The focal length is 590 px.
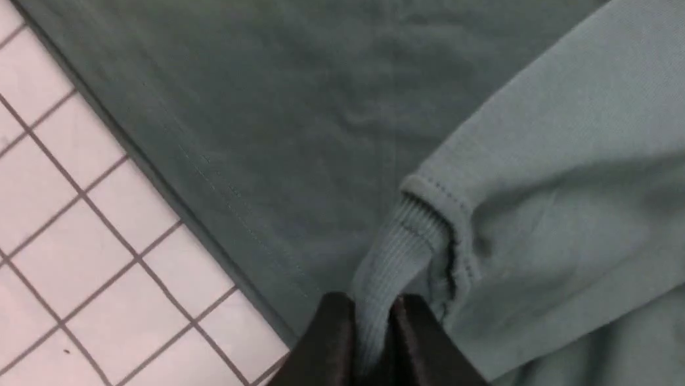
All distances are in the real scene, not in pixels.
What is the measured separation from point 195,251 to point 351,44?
12.0cm

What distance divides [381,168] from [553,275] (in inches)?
3.49

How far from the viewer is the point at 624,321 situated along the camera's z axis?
26.6cm

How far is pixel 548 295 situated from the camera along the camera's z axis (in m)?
0.237

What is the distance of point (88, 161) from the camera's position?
284 mm

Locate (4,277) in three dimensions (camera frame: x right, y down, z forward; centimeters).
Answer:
(-15.9, 4.0, 28.6)

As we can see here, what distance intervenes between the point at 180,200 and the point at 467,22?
15.7 cm

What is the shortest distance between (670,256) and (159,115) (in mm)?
236

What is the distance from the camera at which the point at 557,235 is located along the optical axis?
0.717 feet

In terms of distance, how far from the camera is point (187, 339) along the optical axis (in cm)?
27.9

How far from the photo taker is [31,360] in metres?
0.283

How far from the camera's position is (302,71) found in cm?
27.6

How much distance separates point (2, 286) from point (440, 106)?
22.2 centimetres

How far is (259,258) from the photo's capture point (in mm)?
276

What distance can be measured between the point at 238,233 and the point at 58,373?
0.106 m

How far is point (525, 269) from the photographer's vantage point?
0.720ft

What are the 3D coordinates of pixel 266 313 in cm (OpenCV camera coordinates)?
(-3.5, 5.6, 27.6)

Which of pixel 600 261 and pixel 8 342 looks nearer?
pixel 600 261

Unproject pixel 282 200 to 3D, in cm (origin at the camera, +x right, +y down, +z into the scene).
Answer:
(-2.8, 0.3, 27.6)

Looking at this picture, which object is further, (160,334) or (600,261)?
(160,334)

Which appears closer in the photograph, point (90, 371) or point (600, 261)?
point (600, 261)
